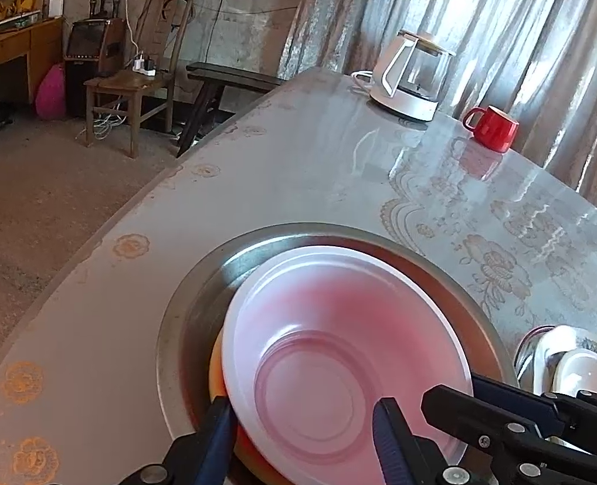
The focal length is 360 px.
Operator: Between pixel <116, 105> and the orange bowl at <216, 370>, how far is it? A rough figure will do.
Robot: Somewhere around 233 cm.
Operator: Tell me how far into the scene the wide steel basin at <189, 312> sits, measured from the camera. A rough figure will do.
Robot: Depth: 14 cm.
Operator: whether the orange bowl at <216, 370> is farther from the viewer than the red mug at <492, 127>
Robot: No.
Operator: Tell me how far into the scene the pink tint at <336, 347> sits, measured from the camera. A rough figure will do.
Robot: About 18 cm from the camera.
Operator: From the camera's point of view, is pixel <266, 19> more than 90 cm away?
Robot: Yes.
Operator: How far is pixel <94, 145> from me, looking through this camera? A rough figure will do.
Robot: Around 186 cm.
